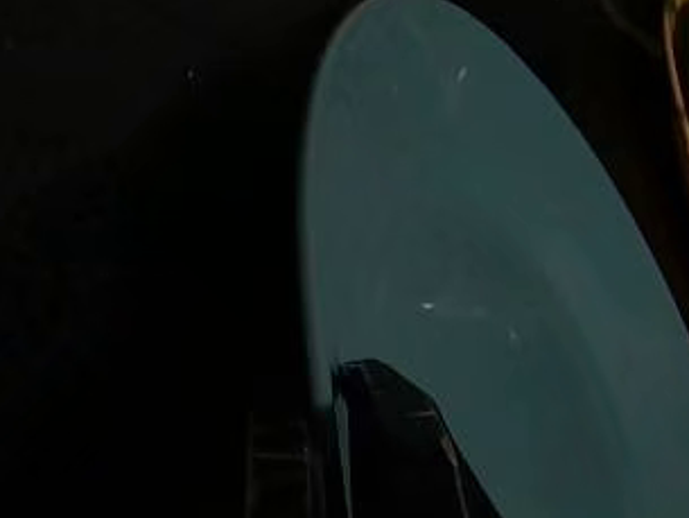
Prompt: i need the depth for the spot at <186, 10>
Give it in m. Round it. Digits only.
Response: 0.18

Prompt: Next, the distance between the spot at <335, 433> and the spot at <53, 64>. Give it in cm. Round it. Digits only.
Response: 8

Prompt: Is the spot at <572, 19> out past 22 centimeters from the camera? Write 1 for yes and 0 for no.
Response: 1

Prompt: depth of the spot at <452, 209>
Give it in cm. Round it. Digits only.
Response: 20

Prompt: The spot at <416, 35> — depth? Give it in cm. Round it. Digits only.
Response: 18

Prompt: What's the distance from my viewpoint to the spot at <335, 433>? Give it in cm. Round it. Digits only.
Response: 9

